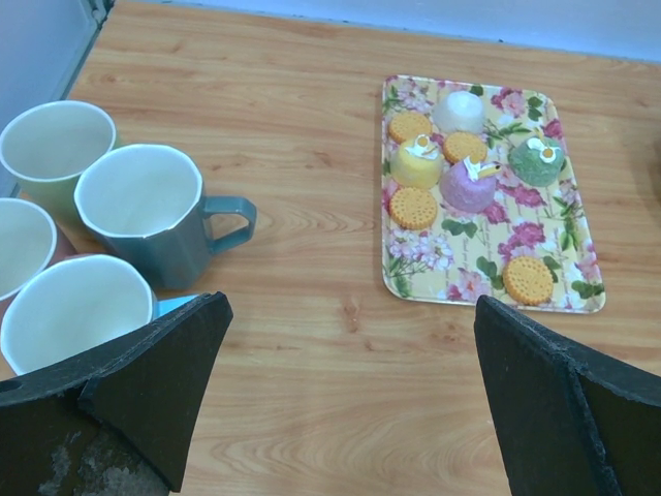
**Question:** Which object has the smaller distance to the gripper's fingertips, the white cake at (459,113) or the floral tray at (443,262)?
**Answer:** floral tray

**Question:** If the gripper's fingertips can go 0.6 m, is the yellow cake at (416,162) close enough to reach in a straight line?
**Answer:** Yes.

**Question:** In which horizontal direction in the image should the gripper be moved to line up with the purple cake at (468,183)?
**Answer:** right

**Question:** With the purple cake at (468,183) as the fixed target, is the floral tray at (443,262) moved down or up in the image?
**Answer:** up

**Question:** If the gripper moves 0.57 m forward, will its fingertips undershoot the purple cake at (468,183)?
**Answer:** No.

